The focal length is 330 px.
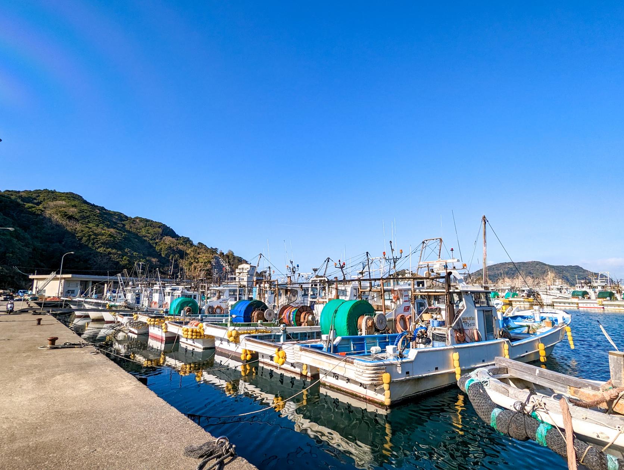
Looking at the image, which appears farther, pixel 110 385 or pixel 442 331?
pixel 442 331

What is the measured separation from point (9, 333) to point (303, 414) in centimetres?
1853

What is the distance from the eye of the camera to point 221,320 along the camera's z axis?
2816cm

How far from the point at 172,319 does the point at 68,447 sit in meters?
22.7

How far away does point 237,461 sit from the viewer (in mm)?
4934

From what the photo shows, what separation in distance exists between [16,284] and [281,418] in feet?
296

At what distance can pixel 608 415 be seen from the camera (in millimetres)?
6547

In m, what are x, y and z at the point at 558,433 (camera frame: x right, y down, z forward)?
(5.05, 4.06, 6.83)

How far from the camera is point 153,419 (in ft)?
21.2

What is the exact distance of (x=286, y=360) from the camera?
1484cm

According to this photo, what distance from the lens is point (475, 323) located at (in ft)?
51.6

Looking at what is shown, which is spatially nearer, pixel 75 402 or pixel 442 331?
pixel 75 402

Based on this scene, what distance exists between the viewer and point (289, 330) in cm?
2141

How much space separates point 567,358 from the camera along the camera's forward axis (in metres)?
20.9

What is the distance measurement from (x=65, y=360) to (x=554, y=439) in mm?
14712

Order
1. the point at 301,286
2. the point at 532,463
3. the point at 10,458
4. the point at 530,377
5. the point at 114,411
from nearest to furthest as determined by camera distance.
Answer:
the point at 10,458 < the point at 114,411 < the point at 532,463 < the point at 530,377 < the point at 301,286

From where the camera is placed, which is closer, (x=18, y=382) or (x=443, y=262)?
(x=18, y=382)

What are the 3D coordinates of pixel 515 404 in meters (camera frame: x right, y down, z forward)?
(4.91, 4.09, 8.05)

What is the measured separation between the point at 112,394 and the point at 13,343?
1161 cm

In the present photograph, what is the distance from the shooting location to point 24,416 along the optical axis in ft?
21.4

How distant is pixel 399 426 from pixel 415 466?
231 centimetres

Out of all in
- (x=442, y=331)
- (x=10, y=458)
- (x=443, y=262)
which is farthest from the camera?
(x=443, y=262)

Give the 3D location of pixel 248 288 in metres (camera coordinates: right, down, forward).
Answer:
(-6.92, 5.88, 36.47)
